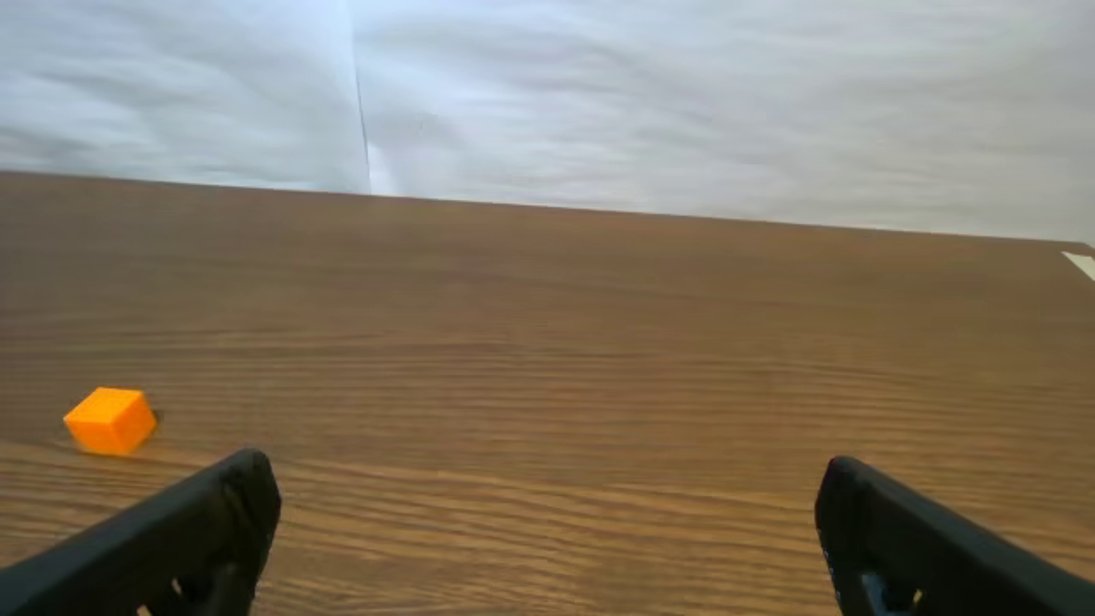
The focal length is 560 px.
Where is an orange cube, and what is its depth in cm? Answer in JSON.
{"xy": [112, 420], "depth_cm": 30.5}
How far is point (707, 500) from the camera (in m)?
0.305
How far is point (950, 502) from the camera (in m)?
0.310
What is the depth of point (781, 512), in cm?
30.0
